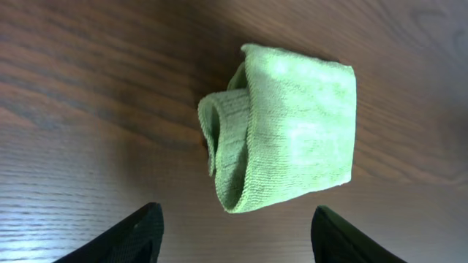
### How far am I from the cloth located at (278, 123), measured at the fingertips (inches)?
3.6

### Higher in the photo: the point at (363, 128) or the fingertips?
the point at (363, 128)

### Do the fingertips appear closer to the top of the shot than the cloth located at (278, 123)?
no

